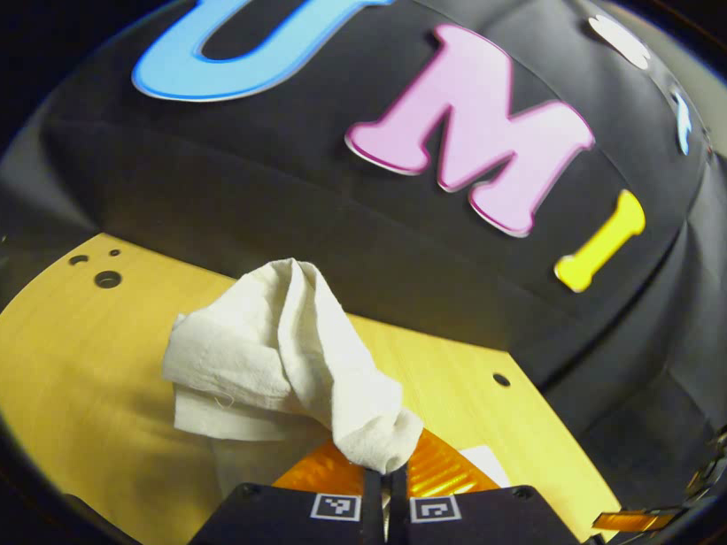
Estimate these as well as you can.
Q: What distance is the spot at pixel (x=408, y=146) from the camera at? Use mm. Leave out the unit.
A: 316
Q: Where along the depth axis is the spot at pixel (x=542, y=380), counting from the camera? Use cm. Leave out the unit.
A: 74.3
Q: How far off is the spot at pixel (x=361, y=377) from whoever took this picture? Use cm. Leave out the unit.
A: 11.4
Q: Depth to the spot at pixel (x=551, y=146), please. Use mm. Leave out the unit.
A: 306
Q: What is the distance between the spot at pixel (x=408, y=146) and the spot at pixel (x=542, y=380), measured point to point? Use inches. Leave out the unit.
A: 35.6
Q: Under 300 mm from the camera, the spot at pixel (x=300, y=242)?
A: nope
